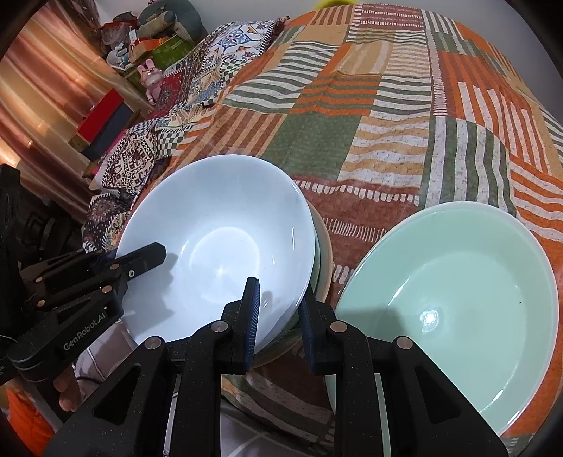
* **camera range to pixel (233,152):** 28 centimetres
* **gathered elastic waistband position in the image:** Not visible
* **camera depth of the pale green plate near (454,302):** 11 centimetres
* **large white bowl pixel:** (218,246)
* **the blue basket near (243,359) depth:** Not found
